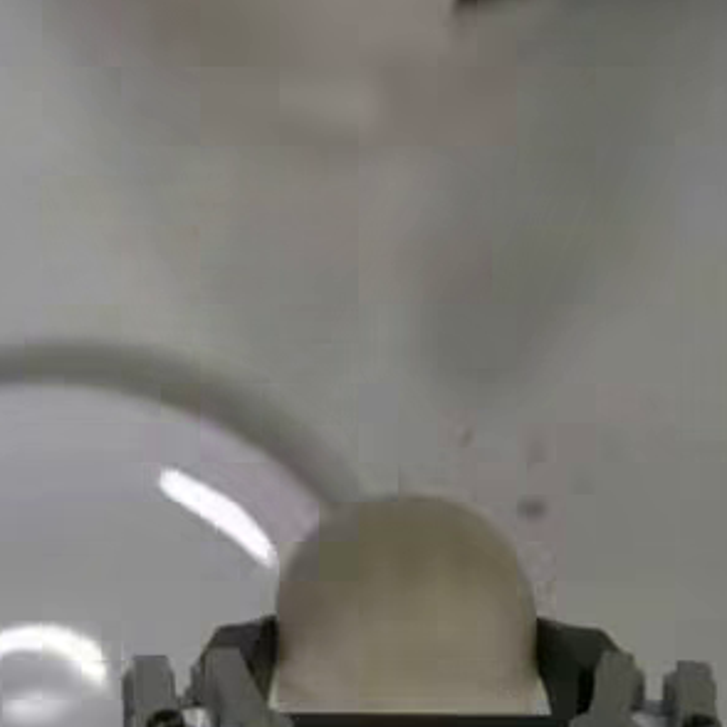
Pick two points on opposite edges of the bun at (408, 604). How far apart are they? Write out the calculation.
True span ≈ 7.3 cm
Opposite edges: (278, 604), (535, 604)
Span in the image = 535 - 278 = 257 px
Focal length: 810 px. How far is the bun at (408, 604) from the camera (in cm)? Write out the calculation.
Depth = focal length · true span / span in the image = 810 · 7.3 / 257 = 23.0 cm
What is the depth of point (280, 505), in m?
0.379
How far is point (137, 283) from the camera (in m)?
0.382
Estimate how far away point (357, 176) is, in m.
0.403
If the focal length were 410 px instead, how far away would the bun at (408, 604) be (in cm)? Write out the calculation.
Depth = focal length · true span / span in the image = 410 · 7.3 / 257 = 11.6 cm
